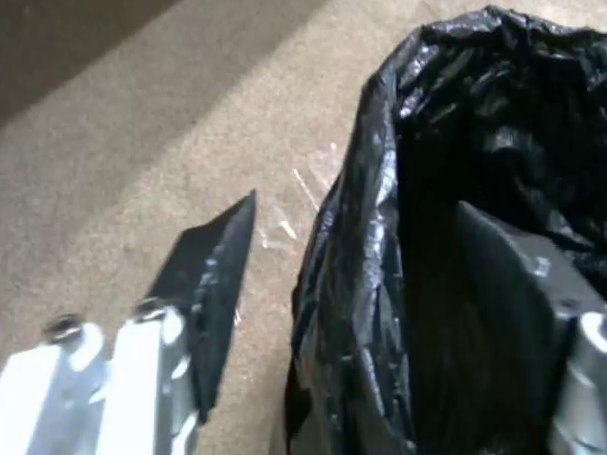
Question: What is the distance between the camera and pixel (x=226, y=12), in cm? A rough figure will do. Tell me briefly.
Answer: Somewhere near 61 cm.

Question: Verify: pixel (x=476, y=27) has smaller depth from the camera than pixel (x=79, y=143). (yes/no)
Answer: yes

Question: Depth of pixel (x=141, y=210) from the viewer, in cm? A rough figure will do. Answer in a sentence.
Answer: Pixel (x=141, y=210) sits about 44 cm away.

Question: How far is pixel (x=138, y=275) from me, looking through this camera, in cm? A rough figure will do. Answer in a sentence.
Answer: The camera is 41 cm from pixel (x=138, y=275).

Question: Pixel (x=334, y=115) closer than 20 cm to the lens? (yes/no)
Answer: no

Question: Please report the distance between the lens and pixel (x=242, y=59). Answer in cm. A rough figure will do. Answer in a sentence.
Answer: I'd say 57 cm.

